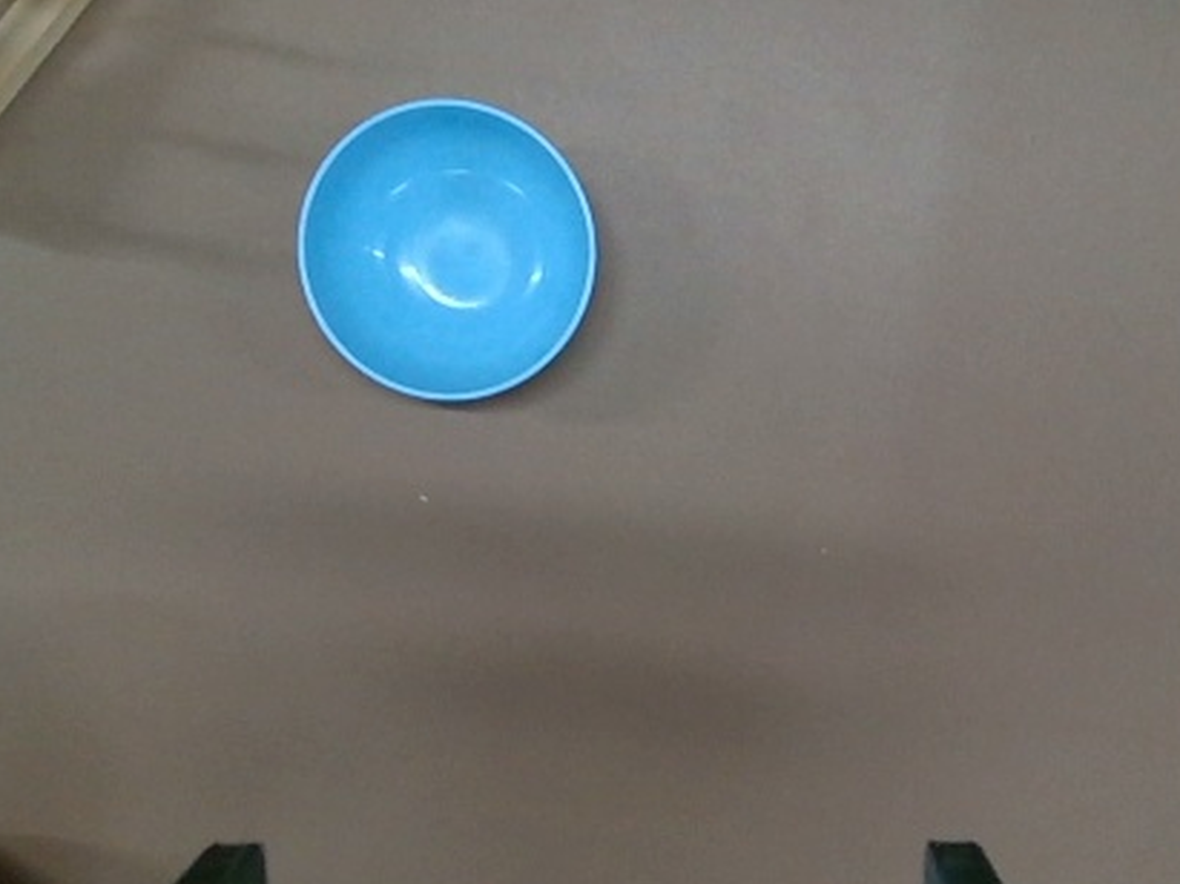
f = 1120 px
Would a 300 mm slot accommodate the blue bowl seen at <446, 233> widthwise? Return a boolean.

true

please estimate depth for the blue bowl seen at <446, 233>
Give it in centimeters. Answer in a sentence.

Measured from the camera, the blue bowl seen at <446, 233> is 53.9 cm away.

